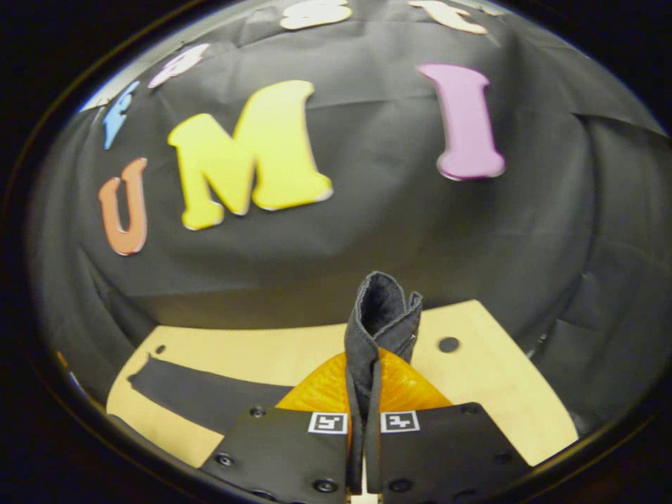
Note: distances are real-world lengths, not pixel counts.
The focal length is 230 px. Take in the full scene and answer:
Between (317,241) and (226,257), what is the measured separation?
0.221 m

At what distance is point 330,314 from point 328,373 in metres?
0.460

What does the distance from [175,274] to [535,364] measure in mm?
1365

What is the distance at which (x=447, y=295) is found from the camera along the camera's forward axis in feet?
1.754

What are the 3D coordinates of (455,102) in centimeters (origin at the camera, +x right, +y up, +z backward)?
(24.2, 37.3, -33.2)

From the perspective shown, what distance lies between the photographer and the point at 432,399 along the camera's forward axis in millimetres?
71

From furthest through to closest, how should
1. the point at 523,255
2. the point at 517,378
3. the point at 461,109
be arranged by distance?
1. the point at 523,255
2. the point at 461,109
3. the point at 517,378

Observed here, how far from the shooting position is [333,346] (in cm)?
49.0

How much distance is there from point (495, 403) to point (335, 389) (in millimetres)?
370

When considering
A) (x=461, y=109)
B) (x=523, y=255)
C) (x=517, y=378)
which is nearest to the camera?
(x=517, y=378)

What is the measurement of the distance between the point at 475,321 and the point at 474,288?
0.117 meters

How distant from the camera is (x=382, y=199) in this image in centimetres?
41.8

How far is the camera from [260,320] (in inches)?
22.52

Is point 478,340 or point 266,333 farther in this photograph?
point 266,333

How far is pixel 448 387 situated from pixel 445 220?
0.388 metres

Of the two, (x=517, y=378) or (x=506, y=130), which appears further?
(x=506, y=130)

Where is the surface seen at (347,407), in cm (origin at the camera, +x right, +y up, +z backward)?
(0.2, -7.4, -7.4)

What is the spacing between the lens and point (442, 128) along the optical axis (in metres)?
0.359

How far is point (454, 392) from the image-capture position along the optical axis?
11.08 inches

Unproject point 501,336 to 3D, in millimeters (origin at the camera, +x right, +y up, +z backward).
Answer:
(365, -218, -373)

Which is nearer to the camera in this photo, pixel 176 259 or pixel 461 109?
pixel 461 109

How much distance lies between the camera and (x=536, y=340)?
0.568 meters

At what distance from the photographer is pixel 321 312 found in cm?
55.0
